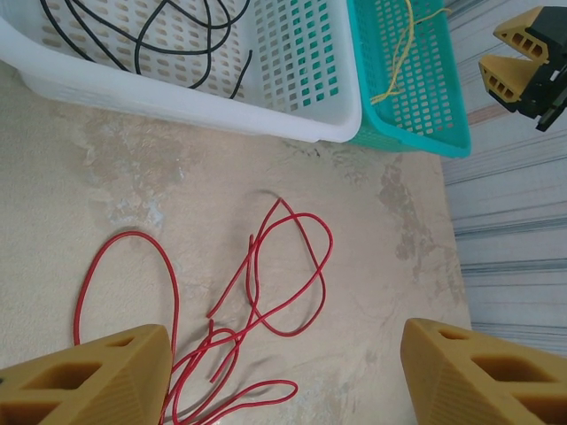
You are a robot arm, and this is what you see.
Q1. Which one's further back, the spot at pixel x=354, y=21 or the spot at pixel x=379, y=259? Format: JSON
A1. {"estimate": "spot at pixel x=379, y=259"}

Q2. From where the camera sits, does the spot at pixel x=407, y=180 lie nearer than the spot at pixel x=344, y=387? Format: JSON
A2. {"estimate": false}

Q3. How much farther from the camera is the spot at pixel x=445, y=97 than the spot at pixel x=346, y=14 in inches? Format: JSON
A3. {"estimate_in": 7.3}

Q4. For this image, determine the depth of the spot at pixel x=353, y=166. Use inches. Format: JSON
A4. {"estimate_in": 18.2}

Q5. Quick check: how far is the spot at pixel x=379, y=259 from the spot at pixel x=354, y=21 in inches? Format: JSON
A5. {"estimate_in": 11.5}

